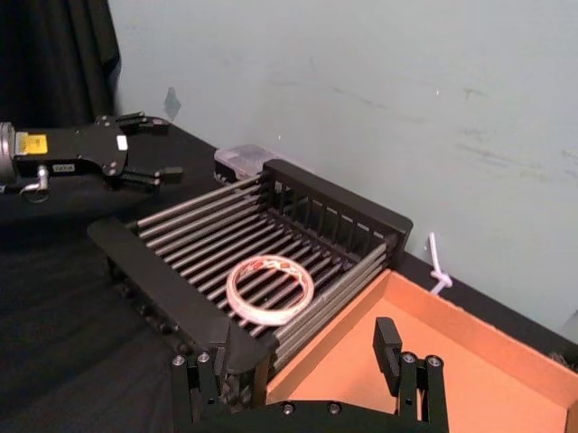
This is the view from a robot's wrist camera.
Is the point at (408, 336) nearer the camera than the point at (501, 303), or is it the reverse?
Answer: It's the point at (408, 336).
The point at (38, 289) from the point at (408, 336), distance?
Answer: Around 39.1 cm, point to point.
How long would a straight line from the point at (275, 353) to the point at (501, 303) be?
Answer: approx 31.9 cm
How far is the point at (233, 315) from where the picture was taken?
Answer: About 35.5 cm from the camera.
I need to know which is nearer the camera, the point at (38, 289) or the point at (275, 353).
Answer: The point at (275, 353).
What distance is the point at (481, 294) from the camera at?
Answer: Roughly 43.4 cm from the viewpoint.
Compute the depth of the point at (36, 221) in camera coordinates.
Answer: 46.8 cm, roughly.
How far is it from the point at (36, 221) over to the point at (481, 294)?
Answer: 58.1 cm
